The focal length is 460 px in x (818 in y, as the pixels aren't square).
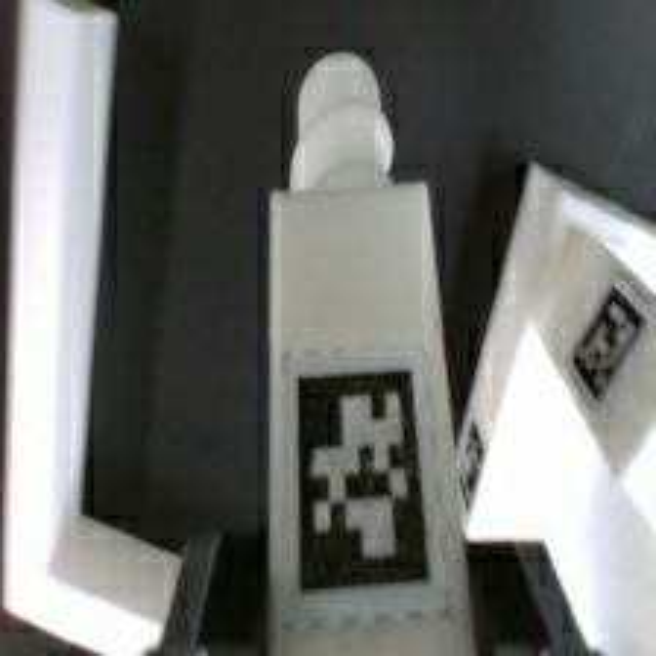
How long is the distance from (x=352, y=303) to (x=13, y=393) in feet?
0.621

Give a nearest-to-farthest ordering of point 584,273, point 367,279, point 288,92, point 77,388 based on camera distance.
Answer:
1. point 367,279
2. point 584,273
3. point 288,92
4. point 77,388

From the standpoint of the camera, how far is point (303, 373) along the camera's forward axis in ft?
0.271

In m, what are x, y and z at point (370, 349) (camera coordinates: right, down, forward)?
(0.007, 0.003, 0.084)

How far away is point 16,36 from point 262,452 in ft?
0.499

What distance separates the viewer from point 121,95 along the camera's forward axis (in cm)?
20.8

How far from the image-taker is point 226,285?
0.224 m

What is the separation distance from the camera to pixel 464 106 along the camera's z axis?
0.203 meters

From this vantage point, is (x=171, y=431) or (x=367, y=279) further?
(x=171, y=431)

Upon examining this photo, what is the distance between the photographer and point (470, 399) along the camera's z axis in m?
0.231

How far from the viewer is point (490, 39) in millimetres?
198

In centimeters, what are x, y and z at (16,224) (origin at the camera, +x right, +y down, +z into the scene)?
(-13.0, -2.3, 19.0)

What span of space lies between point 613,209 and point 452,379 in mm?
82

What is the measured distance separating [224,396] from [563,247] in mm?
164

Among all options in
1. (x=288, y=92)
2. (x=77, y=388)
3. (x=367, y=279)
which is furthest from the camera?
(x=77, y=388)

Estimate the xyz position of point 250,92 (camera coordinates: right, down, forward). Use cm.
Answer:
(-3.7, -5.8, 20.6)

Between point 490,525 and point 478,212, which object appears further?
point 490,525

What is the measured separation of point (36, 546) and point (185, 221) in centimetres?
11.3

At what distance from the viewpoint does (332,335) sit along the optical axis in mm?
84

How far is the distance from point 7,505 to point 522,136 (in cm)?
26.8

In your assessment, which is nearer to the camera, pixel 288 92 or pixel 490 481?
pixel 288 92

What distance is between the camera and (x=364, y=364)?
0.083 m

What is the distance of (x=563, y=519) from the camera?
0.791 feet
